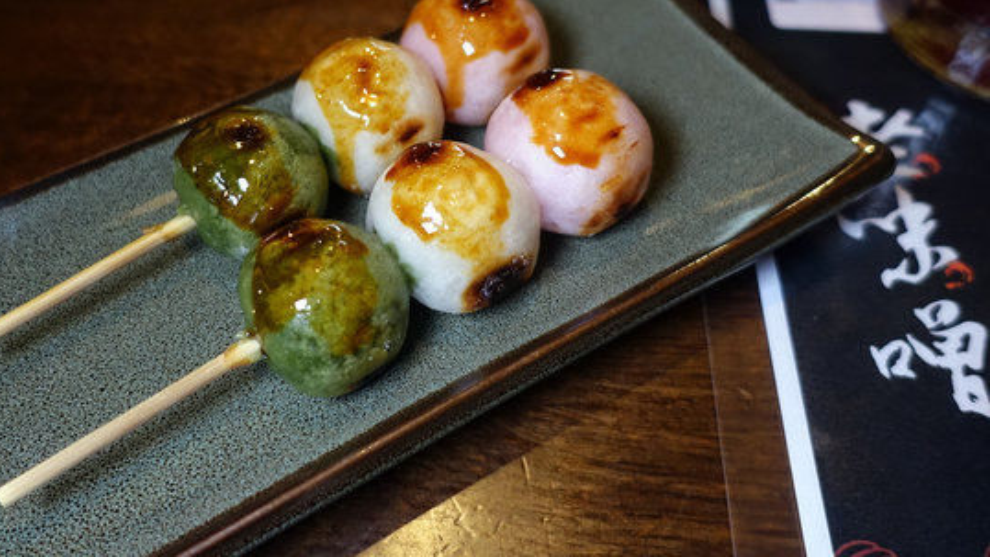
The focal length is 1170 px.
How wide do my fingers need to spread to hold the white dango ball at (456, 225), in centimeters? About 3.2 centimeters
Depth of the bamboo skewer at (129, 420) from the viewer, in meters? About 0.198 meters
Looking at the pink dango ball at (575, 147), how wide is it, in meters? About 0.033 meters
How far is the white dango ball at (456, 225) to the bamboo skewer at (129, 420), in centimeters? About 6.6 centimeters
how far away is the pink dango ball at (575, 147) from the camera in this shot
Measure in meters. About 0.225 meters
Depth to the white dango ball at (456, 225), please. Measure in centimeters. About 21.3 centimeters
